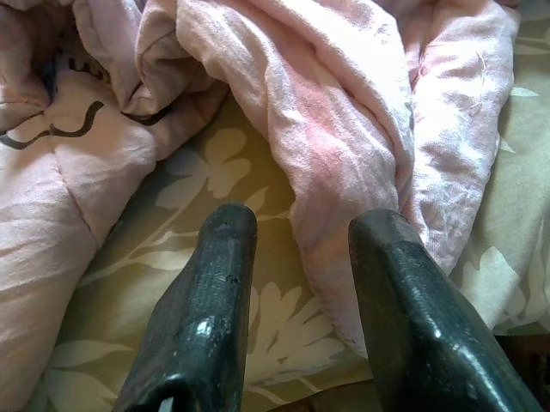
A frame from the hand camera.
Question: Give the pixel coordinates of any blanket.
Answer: column 344, row 145

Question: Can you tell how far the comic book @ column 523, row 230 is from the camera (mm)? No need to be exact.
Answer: Can't see any comic book

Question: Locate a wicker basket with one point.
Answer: Wicker basket not visible

